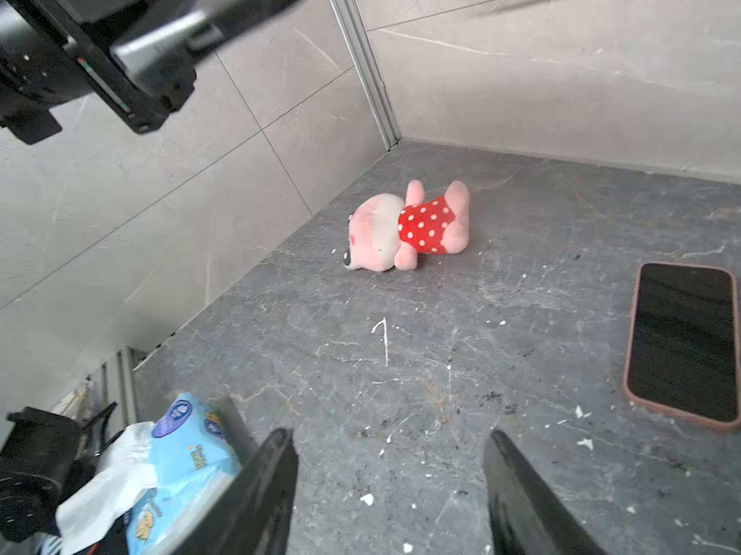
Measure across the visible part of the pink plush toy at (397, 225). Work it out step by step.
Actual size ≈ 17.0 cm
Edges: (349, 225), (468, 226)
Apparent size = √((468 − 349)² + (226 − 225)²) = 119 px
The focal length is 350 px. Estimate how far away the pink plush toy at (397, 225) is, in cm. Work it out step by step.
Distance from the camera = focal length × actual size ÷ apparent size = 350 × 17.0 ÷ 119 = 50.0 cm
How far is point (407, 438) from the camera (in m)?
0.341
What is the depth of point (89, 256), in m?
0.587
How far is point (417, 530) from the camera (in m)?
0.287
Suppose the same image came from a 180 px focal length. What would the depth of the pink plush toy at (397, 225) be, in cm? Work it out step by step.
Distance from the camera = focal length × actual size ÷ apparent size = 180 × 17.0 ÷ 119 = 25.7 cm
